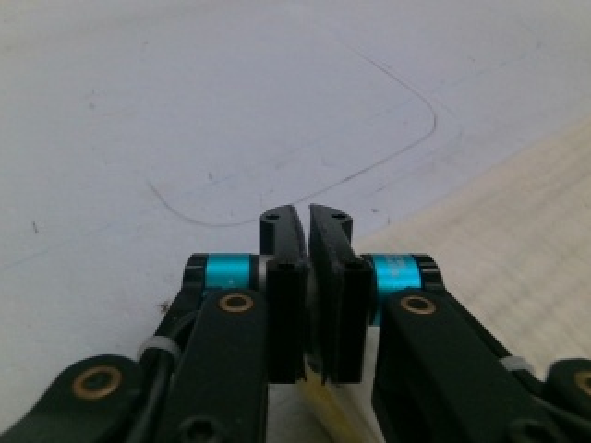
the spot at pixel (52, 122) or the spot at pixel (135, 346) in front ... the spot at pixel (135, 346)
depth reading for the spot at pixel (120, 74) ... 0.197 m
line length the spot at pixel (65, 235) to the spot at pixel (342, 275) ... 0.105 m
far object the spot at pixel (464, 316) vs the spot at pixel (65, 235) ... the spot at pixel (65, 235)
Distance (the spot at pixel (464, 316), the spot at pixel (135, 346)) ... 0.087 m
